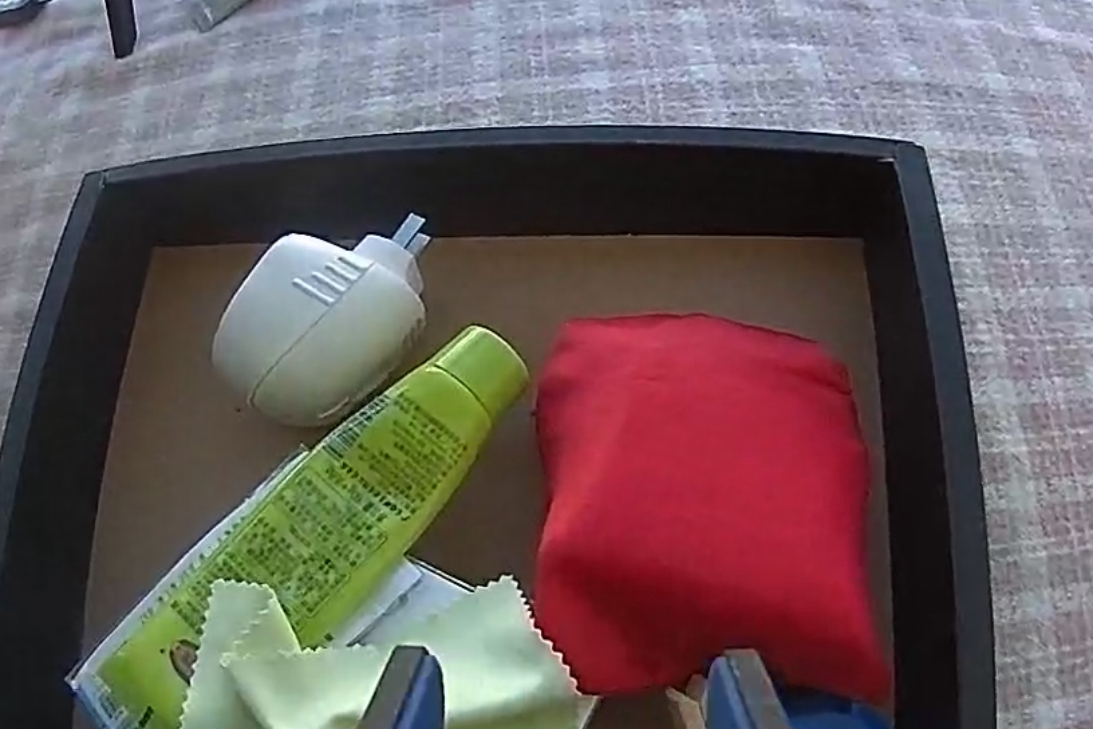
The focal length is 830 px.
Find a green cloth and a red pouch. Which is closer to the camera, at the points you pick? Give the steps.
Green cloth: at (269, 696), depth ≈ 19.7 cm
Red pouch: at (701, 448), depth ≈ 23.1 cm
Comparison: 19.7 < 23.1
Closer: green cloth
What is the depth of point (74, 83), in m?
0.368
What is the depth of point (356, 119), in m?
0.337
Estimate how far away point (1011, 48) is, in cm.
33.6
